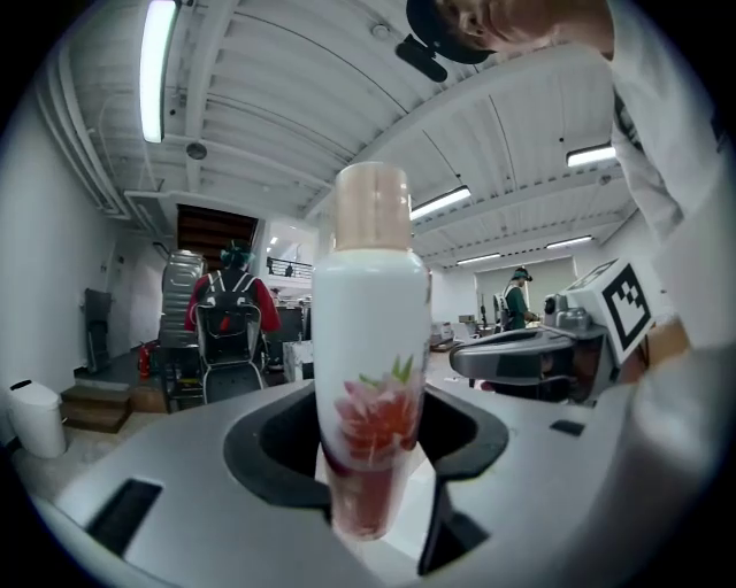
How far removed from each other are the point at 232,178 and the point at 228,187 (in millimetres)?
184

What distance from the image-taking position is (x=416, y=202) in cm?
272.4

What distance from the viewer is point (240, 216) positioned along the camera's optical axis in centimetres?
241.5

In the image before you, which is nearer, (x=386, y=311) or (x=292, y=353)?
(x=386, y=311)

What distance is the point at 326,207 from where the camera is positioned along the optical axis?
9.070 ft

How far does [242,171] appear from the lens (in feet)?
5.472

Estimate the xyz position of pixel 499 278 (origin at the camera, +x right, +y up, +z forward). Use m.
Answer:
(4.778, 0.544, 5.430)

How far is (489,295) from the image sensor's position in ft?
18.614

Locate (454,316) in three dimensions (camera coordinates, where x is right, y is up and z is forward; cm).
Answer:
(346.1, -92.0, 648.9)

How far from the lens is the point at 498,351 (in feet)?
0.450

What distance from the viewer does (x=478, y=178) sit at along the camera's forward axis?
2.008 metres

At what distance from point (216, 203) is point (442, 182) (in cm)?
324.7

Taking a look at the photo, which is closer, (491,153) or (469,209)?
(491,153)

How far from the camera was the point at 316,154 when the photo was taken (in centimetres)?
164.7

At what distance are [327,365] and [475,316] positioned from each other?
723.0 centimetres

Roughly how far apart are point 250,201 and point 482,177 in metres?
3.388

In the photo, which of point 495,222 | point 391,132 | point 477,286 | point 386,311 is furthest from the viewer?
point 477,286
